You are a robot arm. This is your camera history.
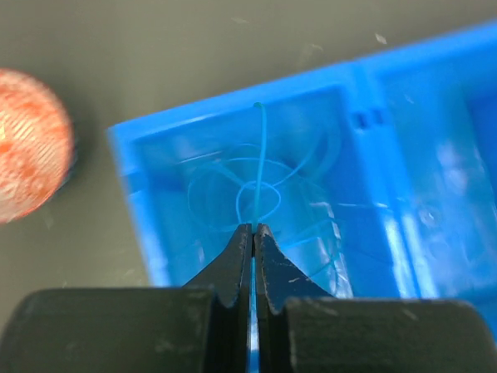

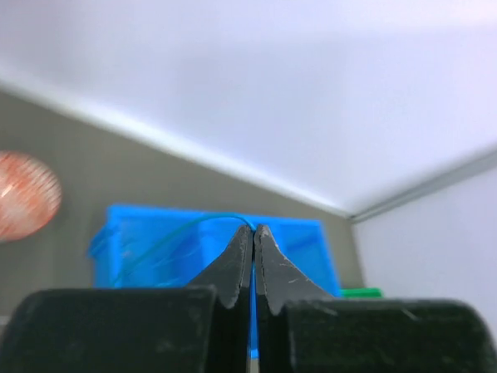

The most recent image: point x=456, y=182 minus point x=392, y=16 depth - 36 cm
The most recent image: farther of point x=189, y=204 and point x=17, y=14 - point x=189, y=204
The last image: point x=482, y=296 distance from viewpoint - 75 cm
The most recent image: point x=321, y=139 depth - 74 cm
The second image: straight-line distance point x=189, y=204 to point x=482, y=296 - 71 cm
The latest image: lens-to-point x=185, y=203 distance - 67 cm
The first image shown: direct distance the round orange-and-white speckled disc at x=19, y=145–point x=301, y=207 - 26 cm
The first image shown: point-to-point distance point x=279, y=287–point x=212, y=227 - 23 cm
